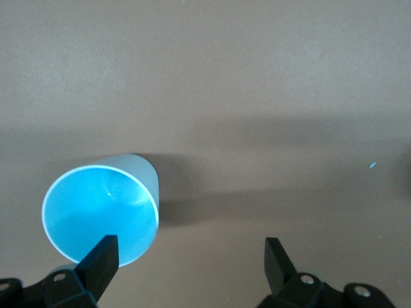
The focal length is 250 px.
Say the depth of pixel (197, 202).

10.1 in.

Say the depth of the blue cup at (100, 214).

8.4 in.

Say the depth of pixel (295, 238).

10.7 in.

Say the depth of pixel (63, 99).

8.9 in.

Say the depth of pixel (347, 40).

8.9 in.

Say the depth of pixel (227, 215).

10.3 in.

